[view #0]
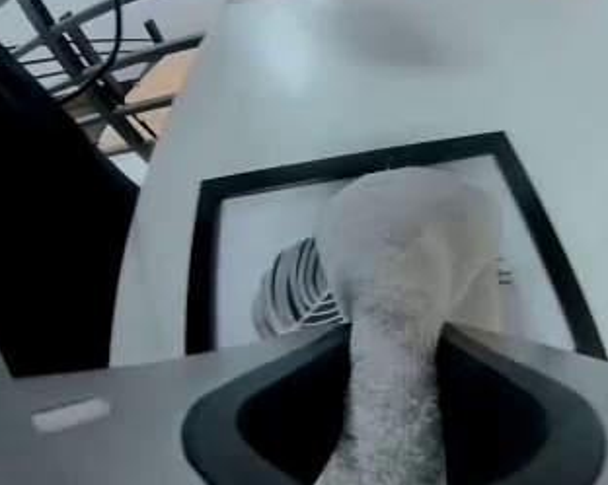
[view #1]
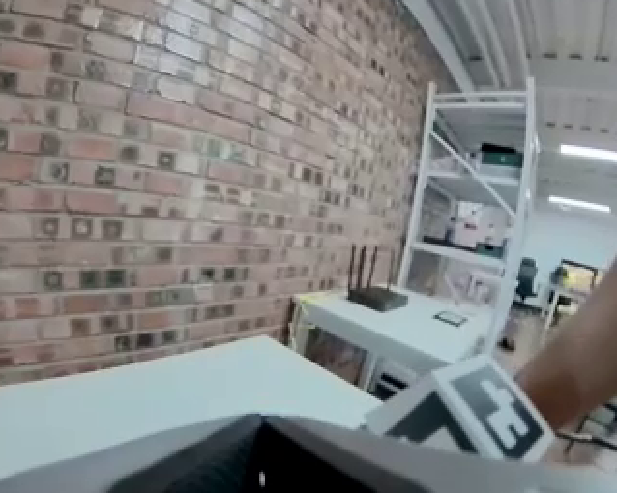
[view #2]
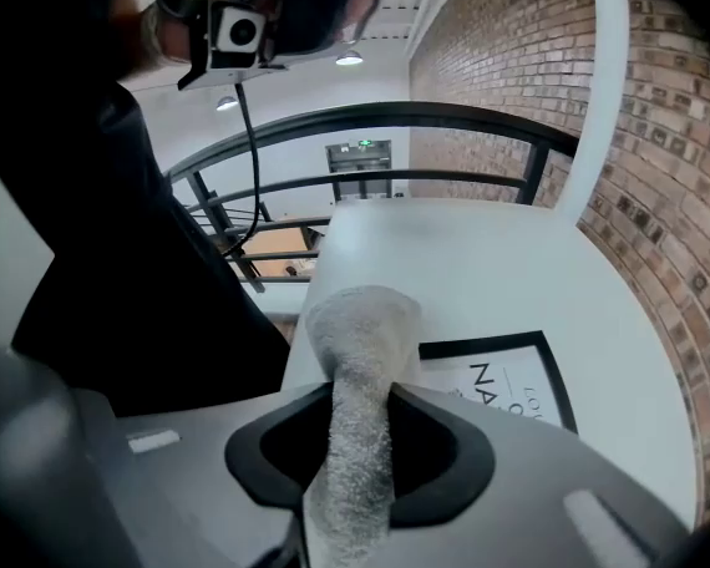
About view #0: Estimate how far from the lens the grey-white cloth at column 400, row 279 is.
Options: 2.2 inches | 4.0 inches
4.0 inches
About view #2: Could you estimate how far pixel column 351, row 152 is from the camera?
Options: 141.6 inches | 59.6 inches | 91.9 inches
141.6 inches
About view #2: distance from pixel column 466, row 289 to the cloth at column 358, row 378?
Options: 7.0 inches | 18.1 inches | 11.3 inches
7.0 inches
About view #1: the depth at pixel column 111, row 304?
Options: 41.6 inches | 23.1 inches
23.1 inches
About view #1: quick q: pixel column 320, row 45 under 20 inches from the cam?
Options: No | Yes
No
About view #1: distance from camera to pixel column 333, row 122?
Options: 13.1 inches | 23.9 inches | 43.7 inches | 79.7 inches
43.7 inches
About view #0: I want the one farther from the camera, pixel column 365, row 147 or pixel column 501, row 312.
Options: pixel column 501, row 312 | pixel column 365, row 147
pixel column 365, row 147
